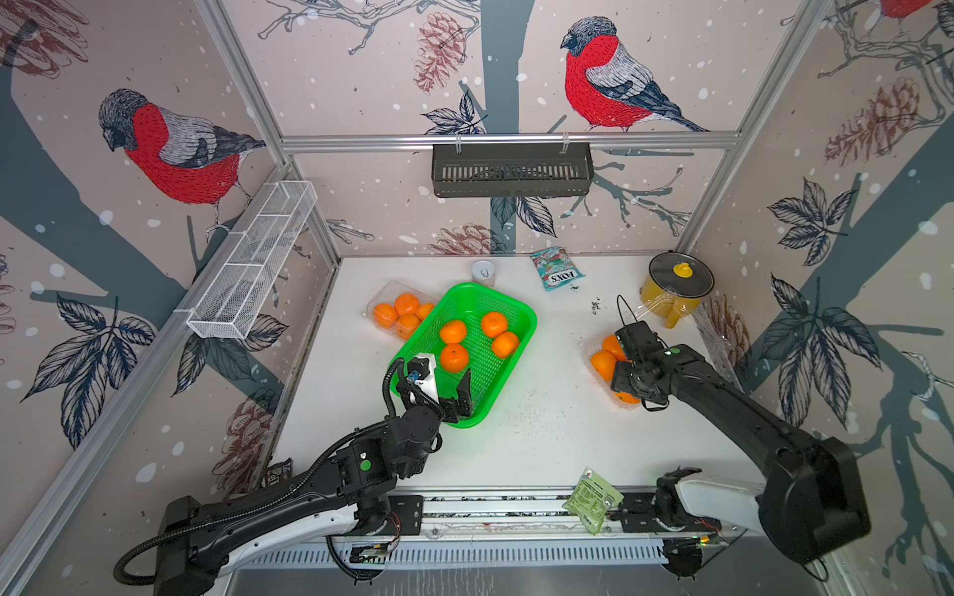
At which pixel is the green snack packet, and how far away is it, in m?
(591, 501), 0.754 m
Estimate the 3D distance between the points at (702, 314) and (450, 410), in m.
0.897
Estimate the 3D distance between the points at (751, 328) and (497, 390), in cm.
69.0
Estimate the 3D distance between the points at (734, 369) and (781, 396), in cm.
17.6
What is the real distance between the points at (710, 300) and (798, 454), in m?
0.753
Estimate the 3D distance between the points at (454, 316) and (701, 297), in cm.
67.4
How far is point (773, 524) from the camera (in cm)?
43.5
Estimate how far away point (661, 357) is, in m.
0.604
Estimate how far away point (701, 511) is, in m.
0.618
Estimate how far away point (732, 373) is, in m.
1.008
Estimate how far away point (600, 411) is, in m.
0.900
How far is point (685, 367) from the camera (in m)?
0.579
